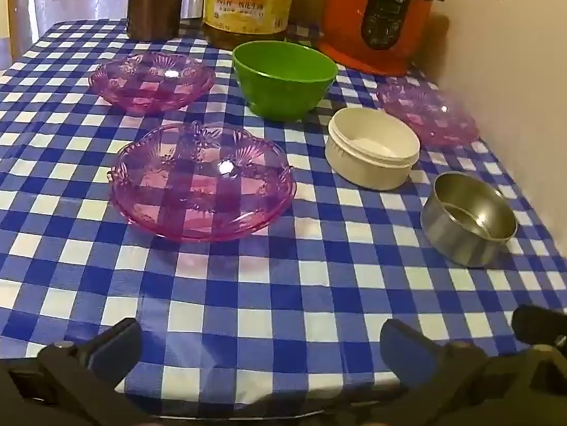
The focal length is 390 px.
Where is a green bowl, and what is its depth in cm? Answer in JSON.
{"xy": [276, 91], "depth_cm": 46.3}
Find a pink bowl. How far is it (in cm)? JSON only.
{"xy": [141, 84], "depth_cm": 54.4}
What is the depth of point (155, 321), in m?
0.28
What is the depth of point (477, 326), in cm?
31.9
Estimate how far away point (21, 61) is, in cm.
56.0
